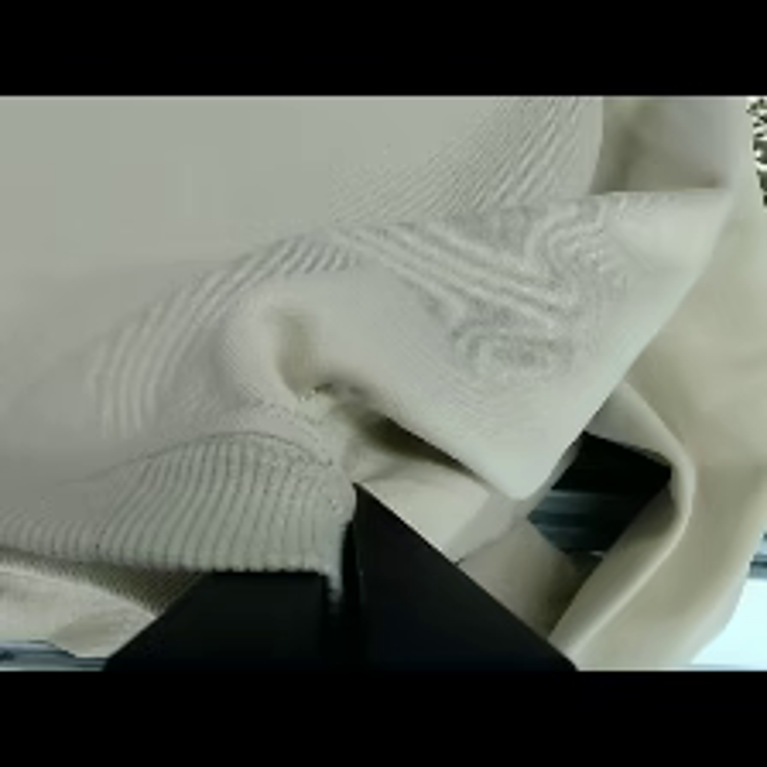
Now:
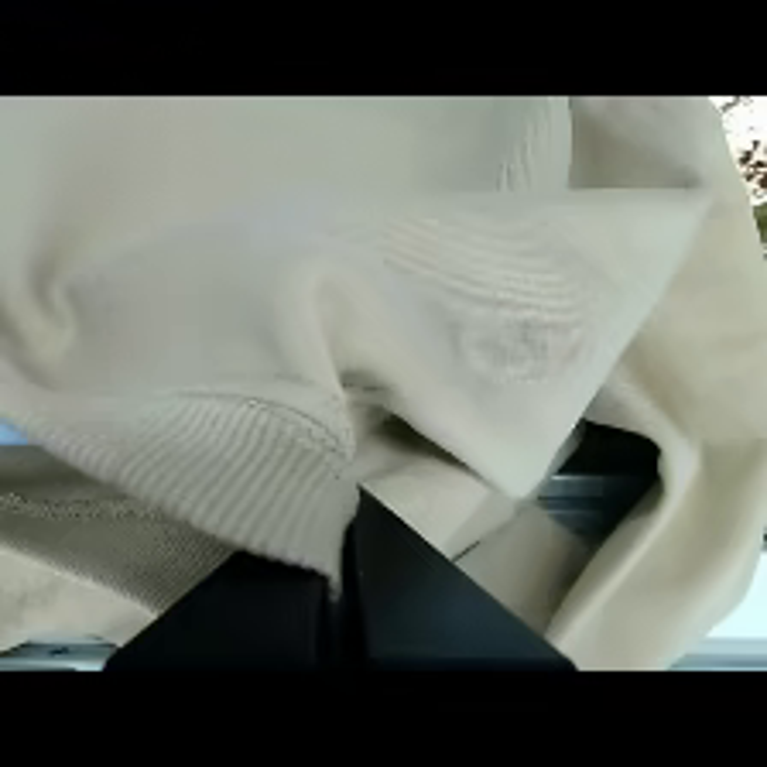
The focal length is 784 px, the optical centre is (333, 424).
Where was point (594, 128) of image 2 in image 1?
[621, 128]
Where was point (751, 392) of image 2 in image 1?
[758, 414]
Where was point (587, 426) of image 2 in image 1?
[586, 440]
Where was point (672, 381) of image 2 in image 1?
[679, 399]
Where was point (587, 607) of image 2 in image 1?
[587, 632]
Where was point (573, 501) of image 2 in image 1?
[564, 518]
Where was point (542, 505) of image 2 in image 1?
[534, 520]
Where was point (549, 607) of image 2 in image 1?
[538, 629]
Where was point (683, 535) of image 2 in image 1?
[681, 559]
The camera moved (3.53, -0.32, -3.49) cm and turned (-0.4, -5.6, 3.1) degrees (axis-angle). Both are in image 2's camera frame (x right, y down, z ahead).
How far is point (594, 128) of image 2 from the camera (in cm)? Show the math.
Same point in image 1: (621, 128)
Lens distortion: small
With the camera's turn undone = (621, 128) rotated by (0.4, 5.6, -3.1) degrees = (695, 91)
Shift in x = 695 - 594 = 101 px
Pixels from centre = 695 - 333 = 362 px
Depth = (focal length * move right - pixels from centre * move ahead) / shift = (784 * 3.53 - 362 * (-3.49)) / 101 = (2767.52 - (-1263.38)) / 101 = 4030.9 / 101 = 39.9 cm
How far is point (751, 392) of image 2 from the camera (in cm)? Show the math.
Same point in image 1: (758, 414)
Lens distortion: small
With the camera's turn undone = (758, 414) rotated by (0.4, 5.6, -3.1) degrees = (862, 381)
Shift in x = 862 - 751 = 111 px
Pixels from centre = 862 - 333 = 529 px
Depth = (focal length * move right - pixels from centre * move ahead) / shift = (784 * 3.53 - 529 * (-3.49)) / 111 = (2767.52 - (-1846.21)) / 111 = 4613.73 / 111 = 41.6 cm
